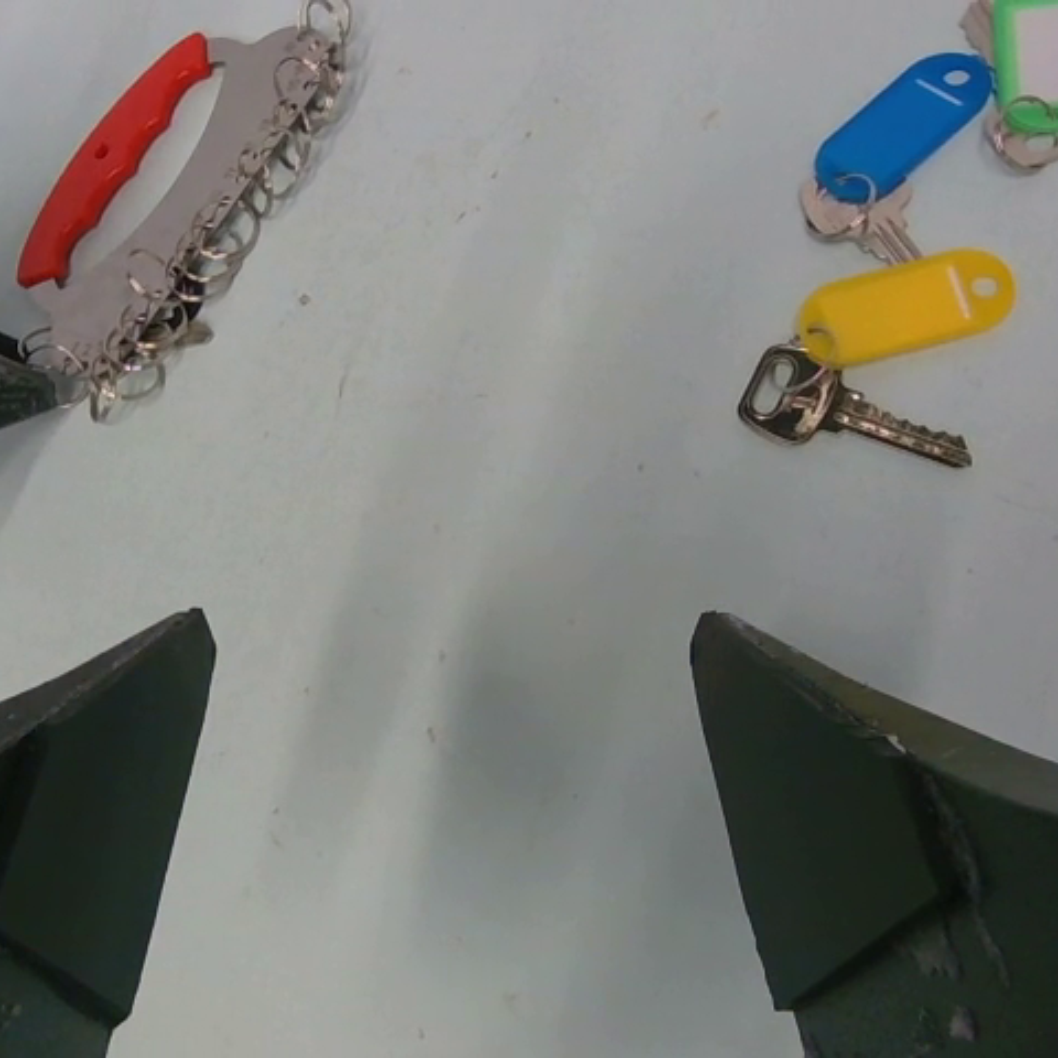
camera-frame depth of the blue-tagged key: 22 centimeters
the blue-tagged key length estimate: 5 centimeters
